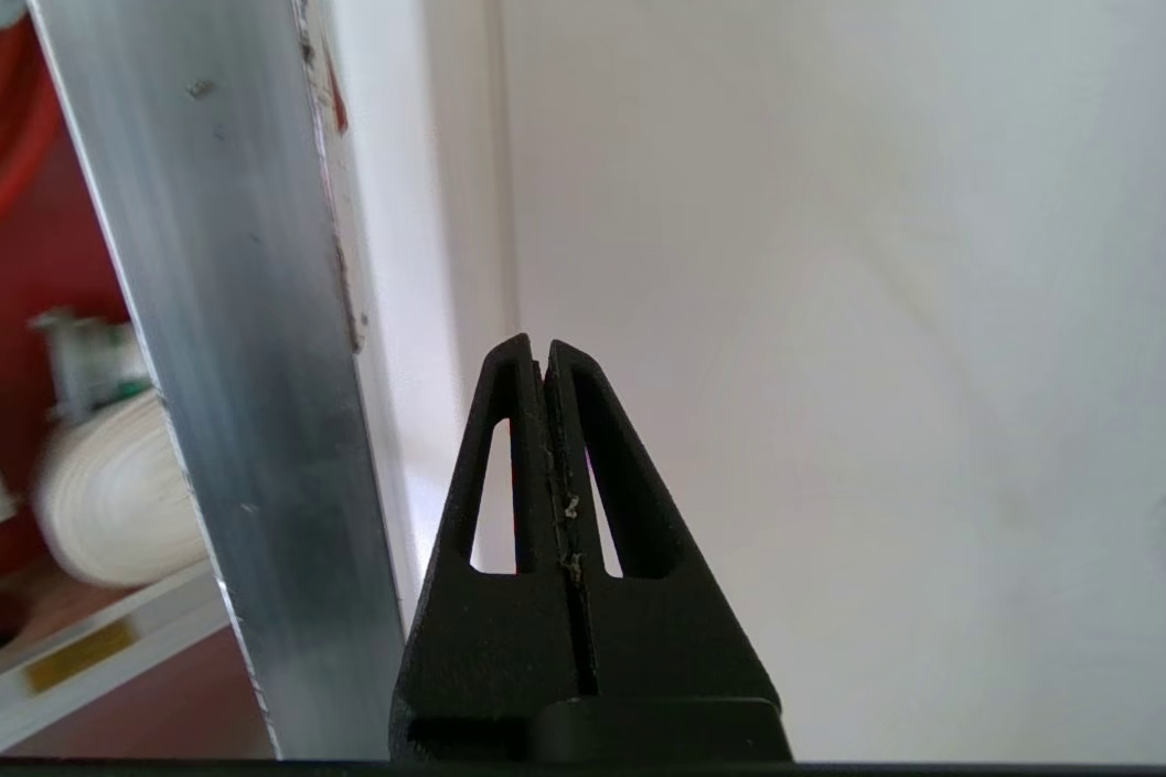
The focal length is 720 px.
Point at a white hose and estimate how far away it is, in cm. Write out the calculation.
Position in the image: (116, 510)
Edges: (86, 423), (140, 584)
Span in the image = sqrt((140 - 86)**2 + (584 - 423)**2) = 170 px
Physical span ~ 16.5 cm
Depth = focal length * physical span / span in the image = 720 * 16.5 / 170 = 69.9 cm
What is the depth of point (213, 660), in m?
0.745
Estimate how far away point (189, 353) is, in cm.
39.0
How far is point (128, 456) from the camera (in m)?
0.669
